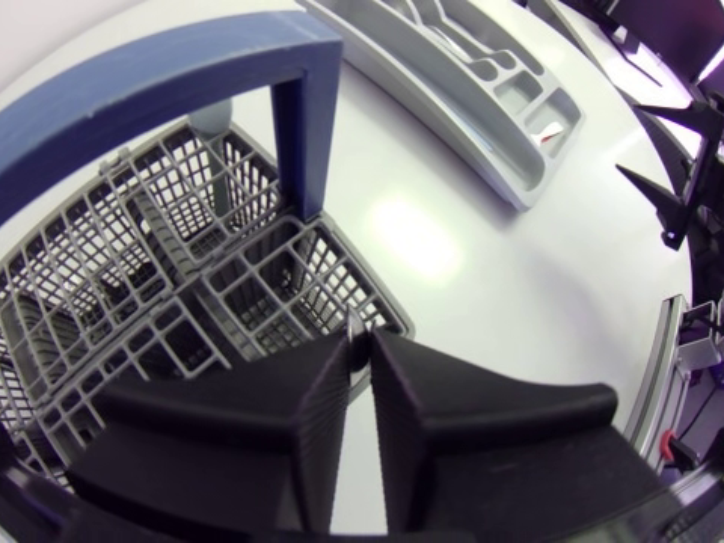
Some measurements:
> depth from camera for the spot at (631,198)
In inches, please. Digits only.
17
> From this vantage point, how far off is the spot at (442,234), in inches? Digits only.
12
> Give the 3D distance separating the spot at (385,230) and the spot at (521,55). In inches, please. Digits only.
15
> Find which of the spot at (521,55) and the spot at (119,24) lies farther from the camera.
spot at (521,55)
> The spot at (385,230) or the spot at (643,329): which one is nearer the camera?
spot at (385,230)
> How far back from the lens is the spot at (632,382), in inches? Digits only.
12
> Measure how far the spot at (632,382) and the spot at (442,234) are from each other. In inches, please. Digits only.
12
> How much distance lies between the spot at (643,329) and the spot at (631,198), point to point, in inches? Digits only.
9
